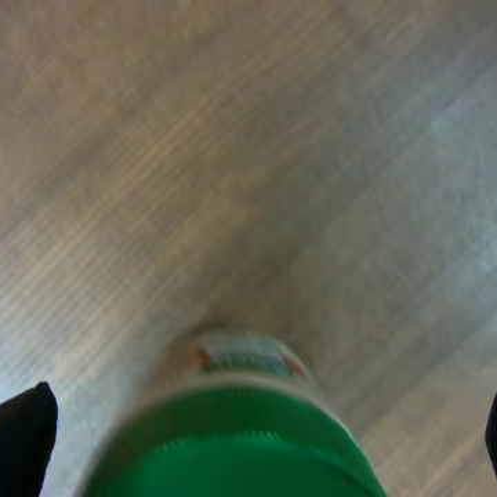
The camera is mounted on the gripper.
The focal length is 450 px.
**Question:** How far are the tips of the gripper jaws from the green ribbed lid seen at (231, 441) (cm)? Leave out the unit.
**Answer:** 2.1

